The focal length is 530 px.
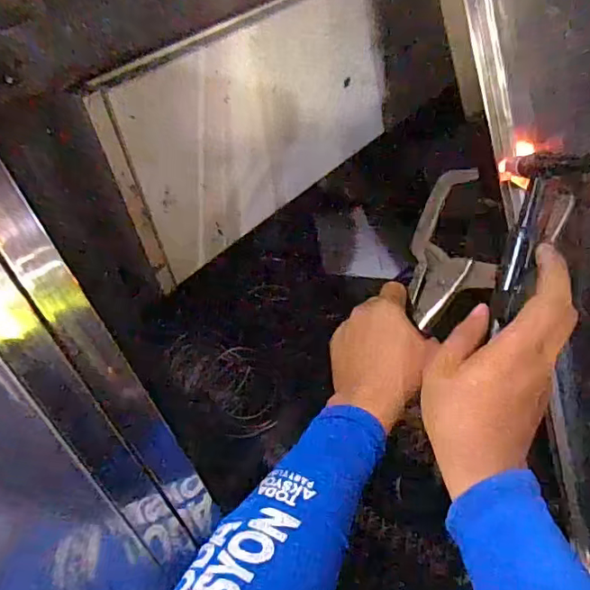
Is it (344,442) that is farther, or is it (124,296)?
(124,296)

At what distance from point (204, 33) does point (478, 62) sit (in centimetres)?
23.4

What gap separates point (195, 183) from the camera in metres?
0.53

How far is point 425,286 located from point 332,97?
0.905 feet

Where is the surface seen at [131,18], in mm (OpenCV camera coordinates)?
(-128, -217, 421)

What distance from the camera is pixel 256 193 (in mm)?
606

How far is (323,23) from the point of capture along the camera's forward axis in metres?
0.57

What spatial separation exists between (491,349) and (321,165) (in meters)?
0.39

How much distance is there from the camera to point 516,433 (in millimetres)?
360

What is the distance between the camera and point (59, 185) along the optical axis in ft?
1.38

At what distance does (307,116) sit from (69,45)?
28.6 centimetres

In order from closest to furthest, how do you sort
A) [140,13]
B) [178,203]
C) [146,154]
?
[140,13] < [146,154] < [178,203]

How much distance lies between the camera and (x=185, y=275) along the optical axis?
0.57 meters

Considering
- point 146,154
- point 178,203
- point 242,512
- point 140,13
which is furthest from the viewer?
point 178,203

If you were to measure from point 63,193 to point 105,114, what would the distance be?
0.07 metres

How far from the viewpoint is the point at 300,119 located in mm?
611

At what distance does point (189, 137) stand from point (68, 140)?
0.12m

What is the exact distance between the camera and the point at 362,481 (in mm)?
404

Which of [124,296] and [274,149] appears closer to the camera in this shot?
[124,296]

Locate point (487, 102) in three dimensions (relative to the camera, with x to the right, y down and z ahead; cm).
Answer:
(15.6, -15.6, 42.9)

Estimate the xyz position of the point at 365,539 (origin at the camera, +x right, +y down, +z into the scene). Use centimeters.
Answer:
(7.9, 27.3, 59.8)

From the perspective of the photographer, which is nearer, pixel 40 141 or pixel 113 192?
pixel 40 141

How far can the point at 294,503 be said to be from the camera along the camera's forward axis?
0.37 m
